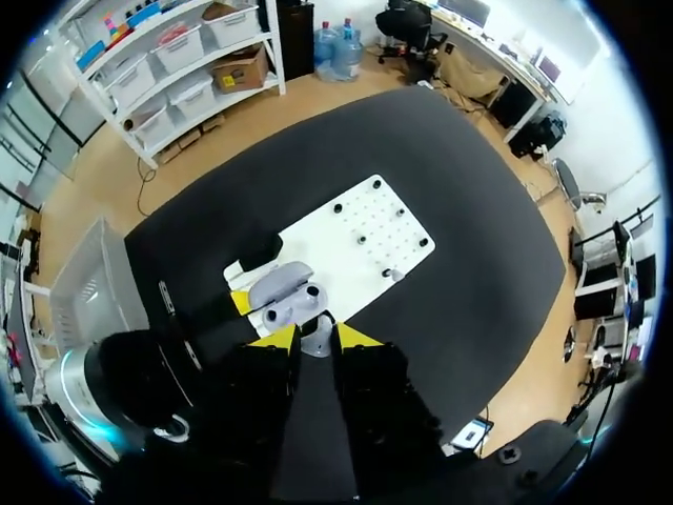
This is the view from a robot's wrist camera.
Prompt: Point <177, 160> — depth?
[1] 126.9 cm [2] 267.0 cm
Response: 1

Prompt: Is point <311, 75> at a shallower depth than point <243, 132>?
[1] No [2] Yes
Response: 1

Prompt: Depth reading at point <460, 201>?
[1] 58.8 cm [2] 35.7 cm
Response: 2

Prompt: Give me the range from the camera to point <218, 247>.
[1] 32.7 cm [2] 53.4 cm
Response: 1

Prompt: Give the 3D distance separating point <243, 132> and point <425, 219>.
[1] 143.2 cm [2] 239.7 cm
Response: 1

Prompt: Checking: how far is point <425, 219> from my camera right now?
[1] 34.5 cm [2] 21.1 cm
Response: 1

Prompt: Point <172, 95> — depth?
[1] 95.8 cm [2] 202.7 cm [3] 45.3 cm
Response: 1

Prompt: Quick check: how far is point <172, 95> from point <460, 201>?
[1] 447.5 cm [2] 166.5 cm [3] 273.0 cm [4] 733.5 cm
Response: 2

